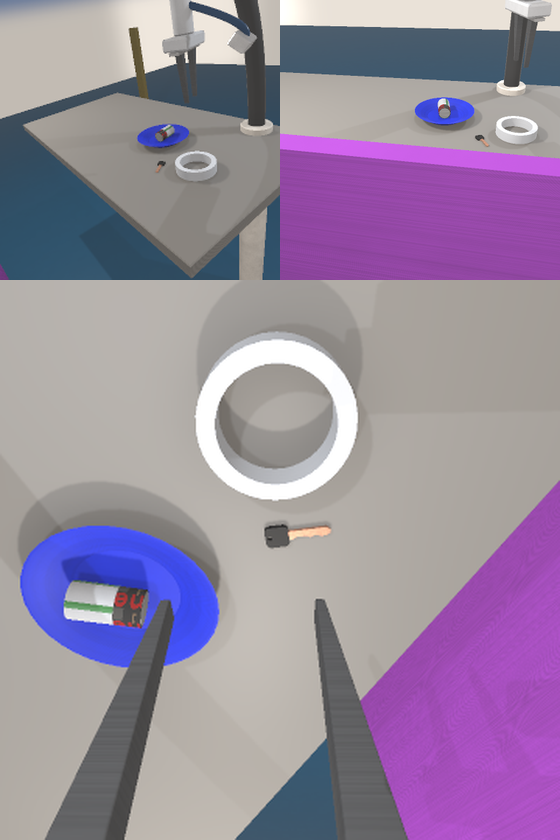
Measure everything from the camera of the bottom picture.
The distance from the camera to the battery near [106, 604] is 0.337 metres.
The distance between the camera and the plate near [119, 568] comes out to 0.351 metres.
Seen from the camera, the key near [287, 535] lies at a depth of 0.335 metres.
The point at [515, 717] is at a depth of 0.700 metres.
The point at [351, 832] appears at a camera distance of 0.086 metres.
